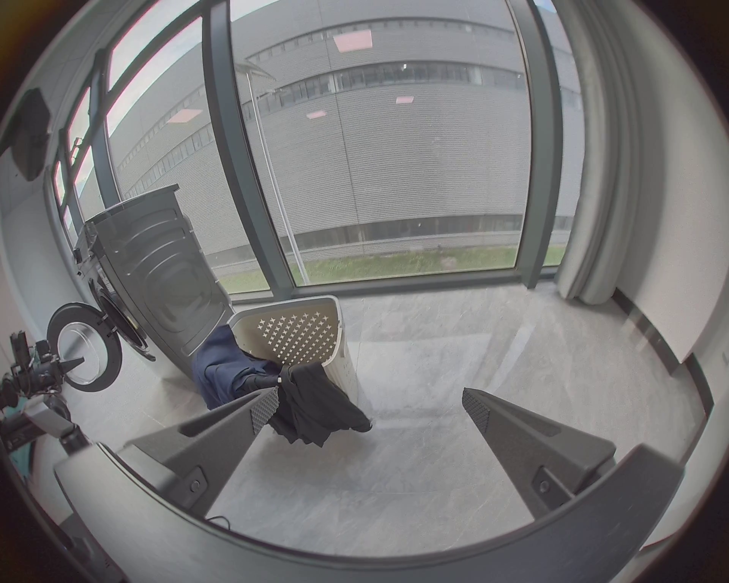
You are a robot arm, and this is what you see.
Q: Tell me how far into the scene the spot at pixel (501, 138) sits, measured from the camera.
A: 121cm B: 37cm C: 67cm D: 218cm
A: C: 67cm
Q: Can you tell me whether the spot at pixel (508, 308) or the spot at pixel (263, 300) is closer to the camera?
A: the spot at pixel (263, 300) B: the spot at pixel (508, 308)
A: B: the spot at pixel (508, 308)
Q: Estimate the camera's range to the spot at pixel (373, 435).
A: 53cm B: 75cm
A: A: 53cm
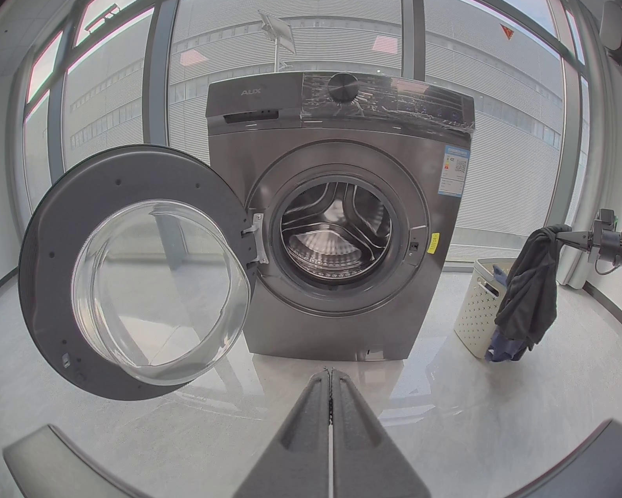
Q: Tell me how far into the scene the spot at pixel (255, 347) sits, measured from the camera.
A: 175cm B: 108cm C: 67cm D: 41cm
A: C: 67cm
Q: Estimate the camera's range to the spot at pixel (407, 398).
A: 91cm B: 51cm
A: B: 51cm
